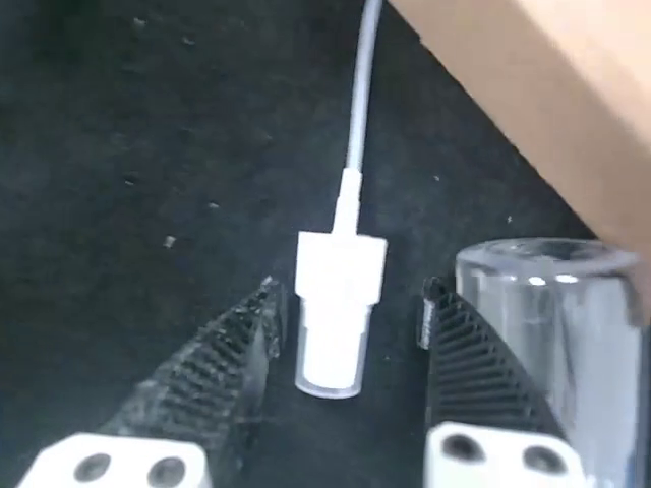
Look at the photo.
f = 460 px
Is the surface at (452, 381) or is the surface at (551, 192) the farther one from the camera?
surface at (551, 192)
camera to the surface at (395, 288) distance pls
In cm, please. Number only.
13.3
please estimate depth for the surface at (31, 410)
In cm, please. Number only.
14.2
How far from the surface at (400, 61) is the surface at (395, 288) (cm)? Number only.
6.2
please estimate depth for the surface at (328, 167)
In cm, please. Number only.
12.6
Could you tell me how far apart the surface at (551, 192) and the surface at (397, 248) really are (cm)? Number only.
4.5
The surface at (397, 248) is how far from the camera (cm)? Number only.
13.1
